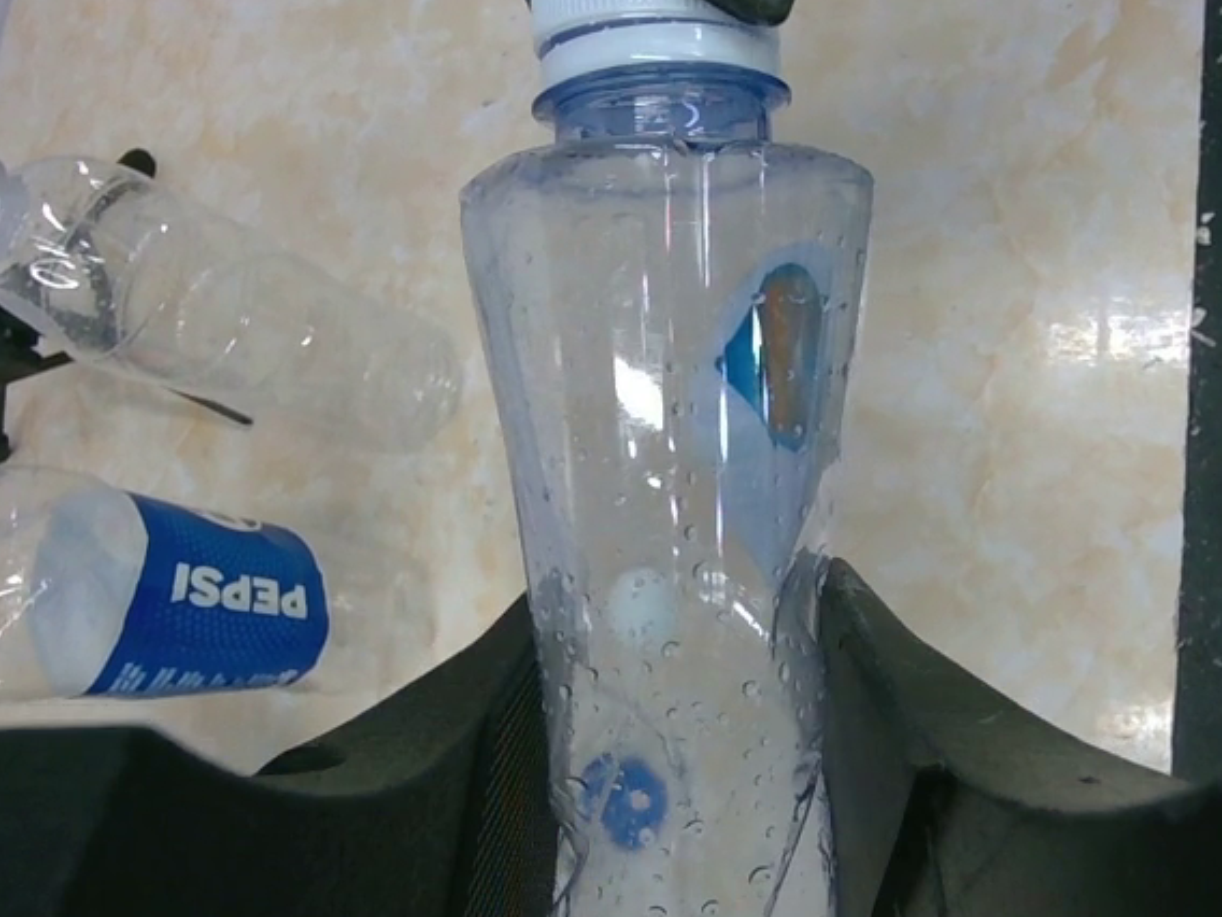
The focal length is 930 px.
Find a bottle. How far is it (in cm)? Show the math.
Position in the image: (149, 285)
Endpoints: (114, 370), (197, 204)
Apparent size = sqrt((197 - 114)^2 + (370 - 204)^2) = 186 px
True size ≈ 5.9 cm
Depth = focal length * true size / apparent size = 930 * 5.9 / 186 = 29.5 cm
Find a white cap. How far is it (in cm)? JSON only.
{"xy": [618, 11], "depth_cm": 10.5}
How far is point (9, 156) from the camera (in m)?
0.576
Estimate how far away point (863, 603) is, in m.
0.128
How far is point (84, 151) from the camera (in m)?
0.549
